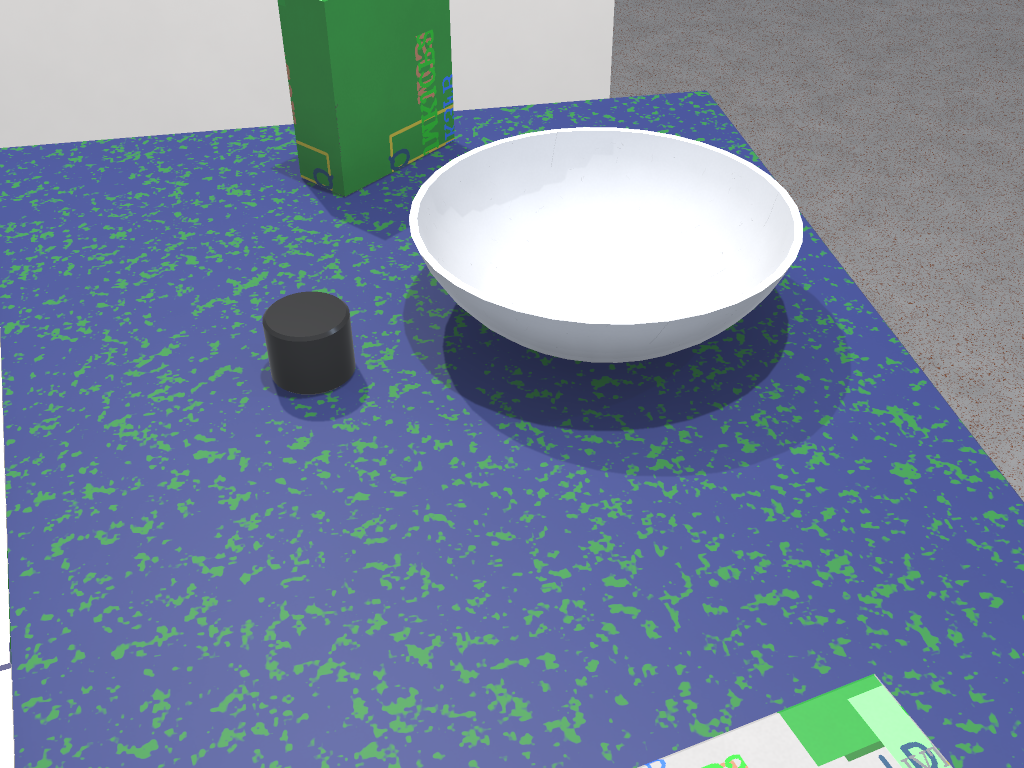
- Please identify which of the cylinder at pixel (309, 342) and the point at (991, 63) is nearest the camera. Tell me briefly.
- The cylinder at pixel (309, 342) is the nearer one.
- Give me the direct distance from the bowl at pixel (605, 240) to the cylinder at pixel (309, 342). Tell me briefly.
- Close to 14.4 centimetres.
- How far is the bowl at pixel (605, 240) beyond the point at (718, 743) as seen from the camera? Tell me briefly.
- Depth difference is 25.9 centimetres.
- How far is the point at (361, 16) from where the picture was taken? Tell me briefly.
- 47.7 centimetres, roughly.
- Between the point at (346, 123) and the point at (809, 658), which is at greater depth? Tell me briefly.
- That would be the point at (346, 123).
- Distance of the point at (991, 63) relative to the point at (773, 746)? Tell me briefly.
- 238.3 centimetres
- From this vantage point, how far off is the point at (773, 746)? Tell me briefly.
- About 21.2 centimetres from the camera.
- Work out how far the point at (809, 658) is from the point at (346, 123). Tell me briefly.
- I get 30.5 centimetres.
